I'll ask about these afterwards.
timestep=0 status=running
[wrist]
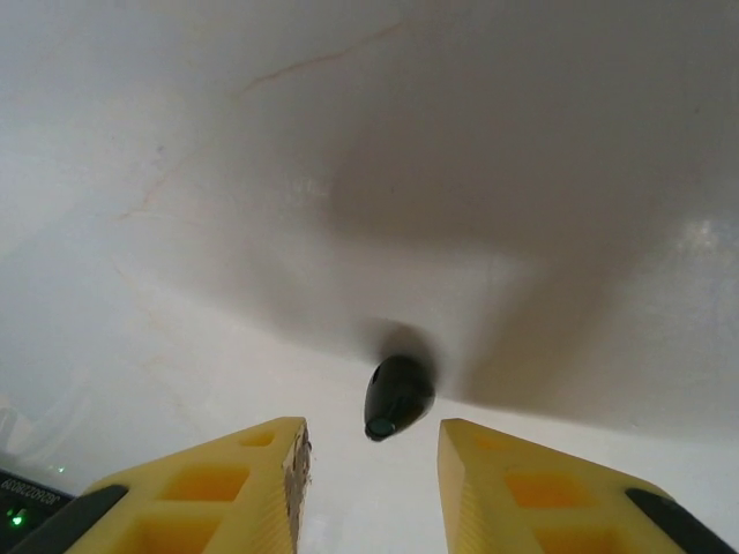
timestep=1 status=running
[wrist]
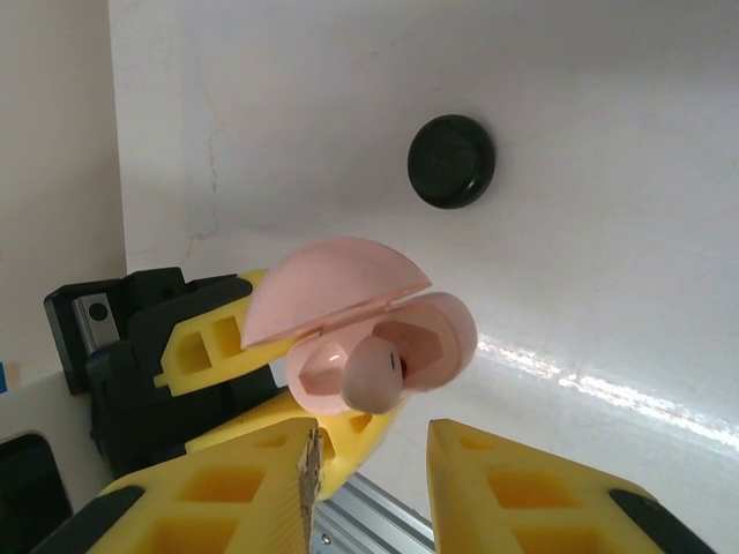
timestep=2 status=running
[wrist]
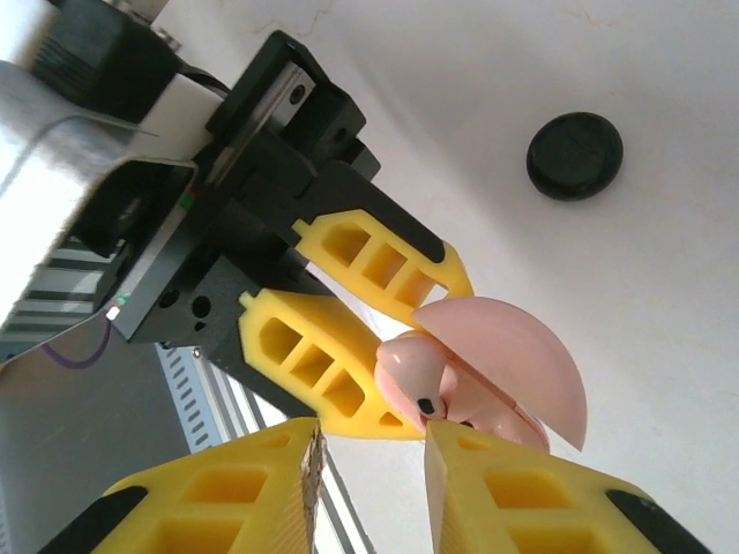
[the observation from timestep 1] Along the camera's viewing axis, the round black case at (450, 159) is 23.4 cm out.
